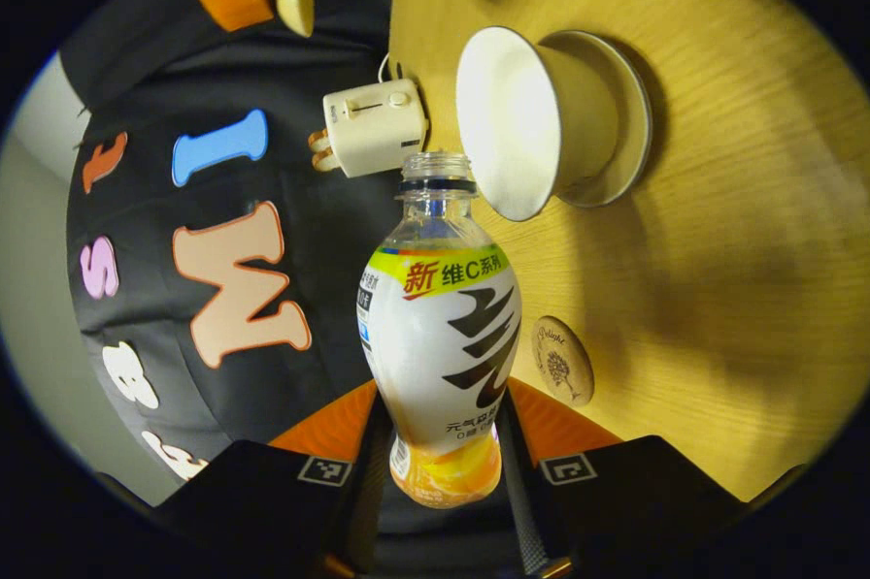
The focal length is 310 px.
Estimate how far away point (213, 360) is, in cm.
54.2
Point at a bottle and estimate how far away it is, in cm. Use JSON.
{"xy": [443, 335], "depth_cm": 8.4}
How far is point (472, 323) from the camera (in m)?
0.085
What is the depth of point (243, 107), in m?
0.588
